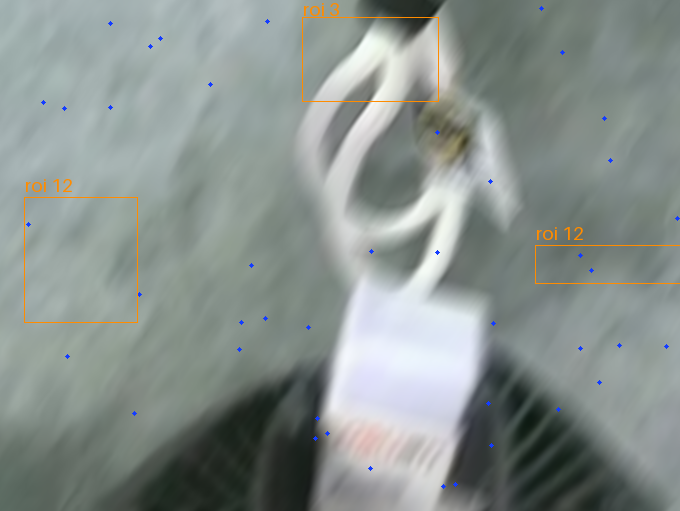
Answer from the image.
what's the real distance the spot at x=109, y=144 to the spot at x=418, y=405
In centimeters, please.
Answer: Close to 24 cm.
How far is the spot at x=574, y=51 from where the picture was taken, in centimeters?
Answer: The camera is 32 cm from the spot at x=574, y=51.
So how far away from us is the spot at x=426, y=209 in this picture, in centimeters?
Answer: About 28 cm from the camera.
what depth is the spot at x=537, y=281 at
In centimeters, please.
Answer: The camera is 29 cm from the spot at x=537, y=281.
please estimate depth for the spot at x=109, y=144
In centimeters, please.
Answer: 34 cm or so.
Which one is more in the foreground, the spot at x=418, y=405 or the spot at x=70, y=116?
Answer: The spot at x=418, y=405 is in front.
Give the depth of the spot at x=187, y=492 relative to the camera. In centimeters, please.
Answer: Approximately 11 cm.
